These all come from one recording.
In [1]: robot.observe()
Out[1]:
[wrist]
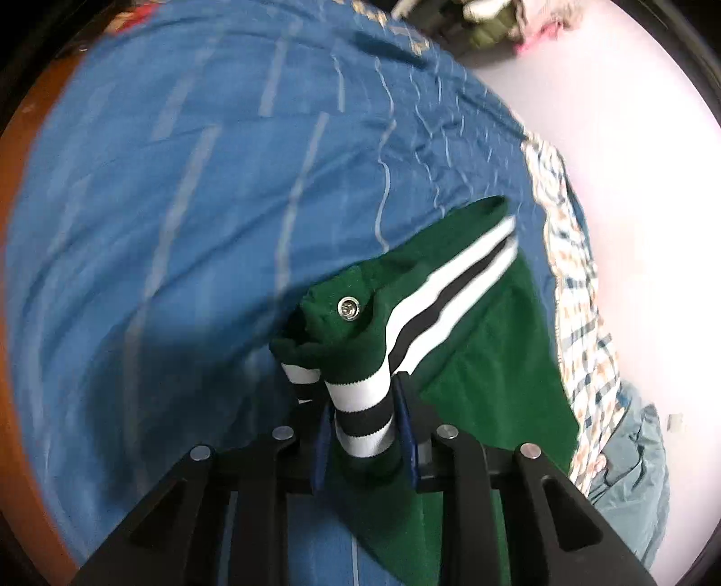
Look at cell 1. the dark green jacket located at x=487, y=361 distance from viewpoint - 0.18 metres
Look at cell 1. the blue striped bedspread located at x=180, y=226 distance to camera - 0.10 metres
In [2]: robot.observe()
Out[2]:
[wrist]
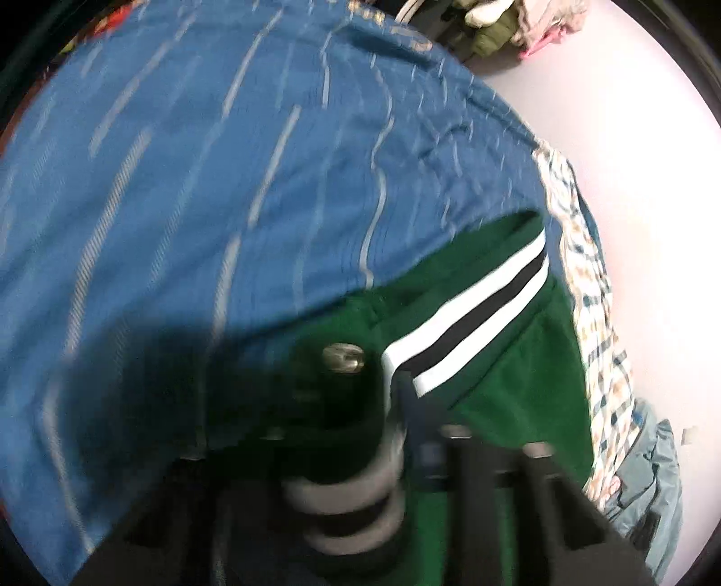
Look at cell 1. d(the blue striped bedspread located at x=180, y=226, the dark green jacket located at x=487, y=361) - 0.21 metres
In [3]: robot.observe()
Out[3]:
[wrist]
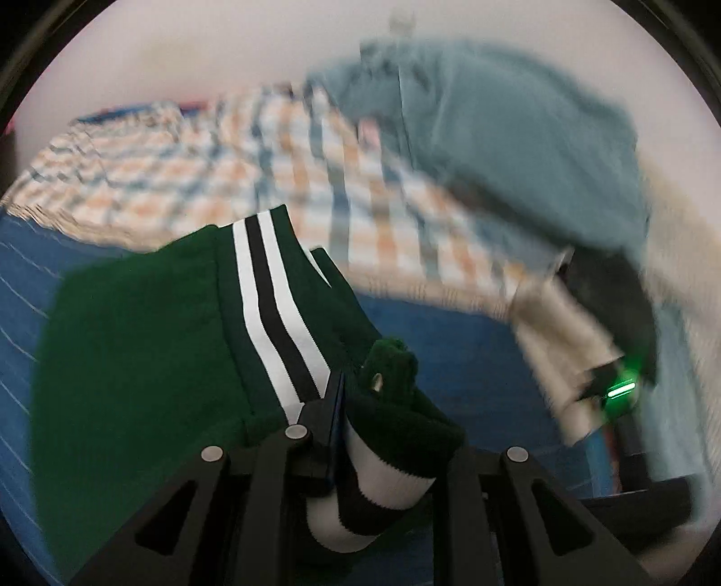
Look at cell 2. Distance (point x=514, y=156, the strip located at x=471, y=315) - 0.40 metres
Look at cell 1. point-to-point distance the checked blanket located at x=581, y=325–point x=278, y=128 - 0.79 metres
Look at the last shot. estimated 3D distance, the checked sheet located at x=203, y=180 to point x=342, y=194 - 0.26 metres
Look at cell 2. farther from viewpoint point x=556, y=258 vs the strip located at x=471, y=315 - point x=556, y=258
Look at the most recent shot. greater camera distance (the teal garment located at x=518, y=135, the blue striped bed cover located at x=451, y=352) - the teal garment
